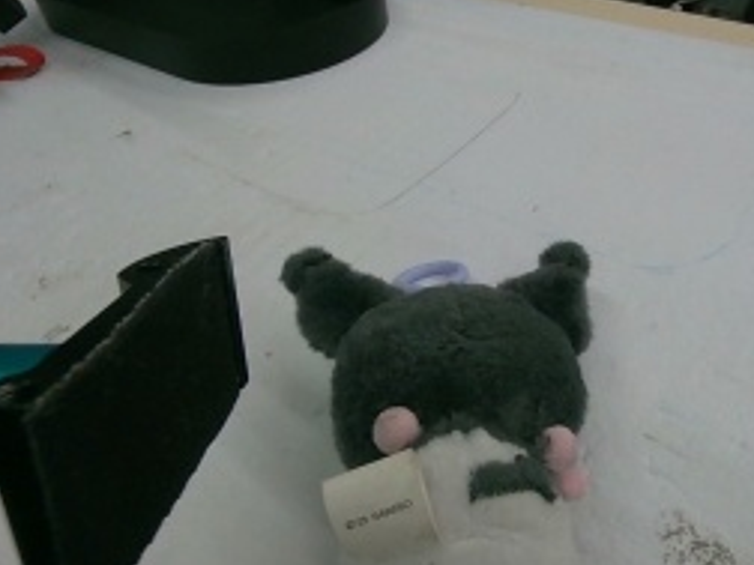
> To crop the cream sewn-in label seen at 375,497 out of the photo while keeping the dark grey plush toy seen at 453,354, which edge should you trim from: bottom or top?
bottom
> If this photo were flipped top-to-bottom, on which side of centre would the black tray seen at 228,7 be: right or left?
left
